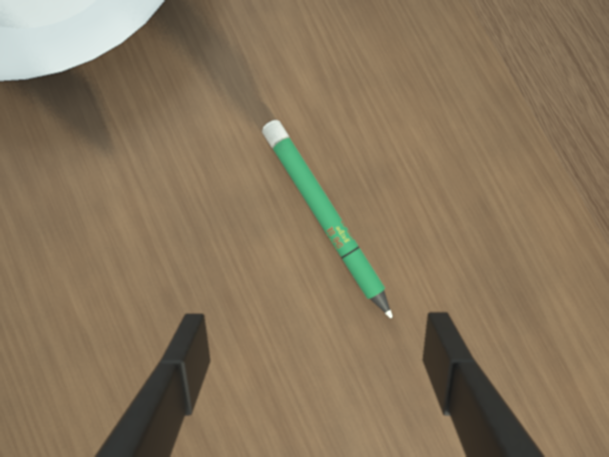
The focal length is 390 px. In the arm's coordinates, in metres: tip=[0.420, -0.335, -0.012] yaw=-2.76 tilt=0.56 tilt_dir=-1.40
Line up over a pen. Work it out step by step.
Pen: pixel (326, 215)
Where the gripper would land: (296, 322)
Error right in the picture ~ 0.015 m
Error up in the picture ~ 0.053 m
Picture right, in the arm's axes = (cos(yaw), sin(yaw)) = (cos(-2.76), sin(-2.76)) = (-0.928, -0.372)
Picture up, in the arm's axes = (-sin(yaw), cos(yaw)) = (0.372, -0.928)
Move = error right * picture right + error up * picture up = 0.015 * (-0.928, -0.372) + 0.053 * (0.372, -0.928) = (0.006, -0.055) m
Target = tip + move = (0.420, -0.335) + (0.006, -0.055) = (0.426, -0.390) m
Distance to move = sqrt(0.006**2 + (-0.055)**2) = 0.055 m
Lined up to begin with (within 0.02 m)? 0.055 >= 0.02, so no
